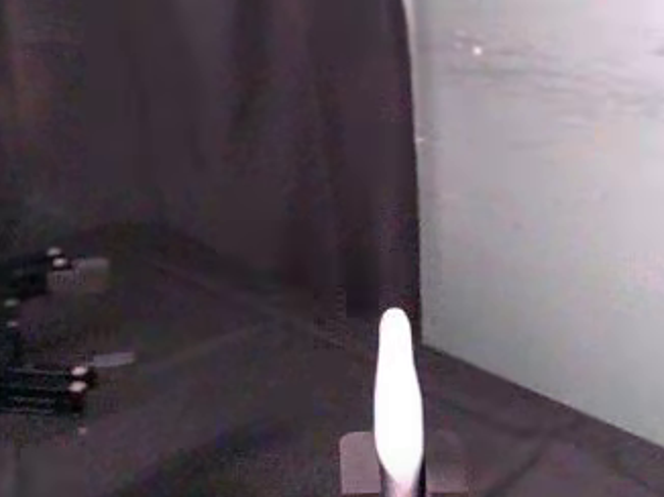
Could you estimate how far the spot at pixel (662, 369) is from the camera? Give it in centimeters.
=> It's roughly 81.7cm from the lens.
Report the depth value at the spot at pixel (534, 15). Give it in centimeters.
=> Depth: 80.8cm.
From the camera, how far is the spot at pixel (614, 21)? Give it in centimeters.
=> It's about 74.4cm away.
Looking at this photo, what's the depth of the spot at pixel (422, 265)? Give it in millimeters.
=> Its depth is about 1040mm.
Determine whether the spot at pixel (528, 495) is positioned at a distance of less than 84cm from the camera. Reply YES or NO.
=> YES
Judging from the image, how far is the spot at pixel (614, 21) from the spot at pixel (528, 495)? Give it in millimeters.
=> About 484mm.
